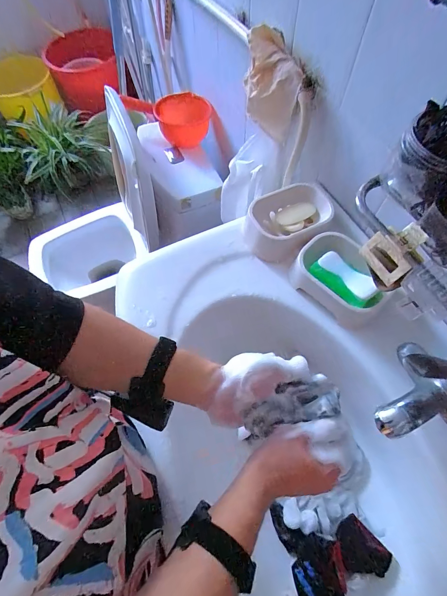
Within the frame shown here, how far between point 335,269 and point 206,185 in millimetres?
652

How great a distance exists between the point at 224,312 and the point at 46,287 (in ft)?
1.01

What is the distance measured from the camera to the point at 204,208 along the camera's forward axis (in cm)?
92.5

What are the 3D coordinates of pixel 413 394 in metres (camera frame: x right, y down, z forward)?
(0.241, 0.123, 0.378)

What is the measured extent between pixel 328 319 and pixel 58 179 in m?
1.66

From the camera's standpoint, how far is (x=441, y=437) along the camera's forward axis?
47.7 cm

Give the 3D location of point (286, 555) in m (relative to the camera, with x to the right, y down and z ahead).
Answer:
(0.089, 0.363, 0.421)

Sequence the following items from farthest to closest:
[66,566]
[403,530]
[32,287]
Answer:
1. [403,530]
2. [32,287]
3. [66,566]

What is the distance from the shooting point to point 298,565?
0.40m

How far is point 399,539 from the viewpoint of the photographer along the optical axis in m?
0.44

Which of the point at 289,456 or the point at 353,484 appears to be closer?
the point at 289,456

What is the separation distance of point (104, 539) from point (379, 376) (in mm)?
445

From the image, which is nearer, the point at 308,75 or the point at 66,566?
the point at 66,566

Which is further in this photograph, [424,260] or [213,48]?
[213,48]

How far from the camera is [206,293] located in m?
0.52

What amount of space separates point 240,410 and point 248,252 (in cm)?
30.2

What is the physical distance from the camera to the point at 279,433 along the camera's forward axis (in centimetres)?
33.4

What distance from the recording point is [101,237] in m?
1.17

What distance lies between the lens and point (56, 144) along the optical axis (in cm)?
152.3

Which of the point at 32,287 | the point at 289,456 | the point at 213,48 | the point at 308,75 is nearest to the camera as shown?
the point at 32,287

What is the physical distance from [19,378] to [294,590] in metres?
0.43

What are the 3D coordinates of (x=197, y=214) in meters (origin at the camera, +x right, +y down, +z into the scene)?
(-0.082, -0.264, 0.939)

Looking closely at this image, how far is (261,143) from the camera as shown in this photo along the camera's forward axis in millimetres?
617
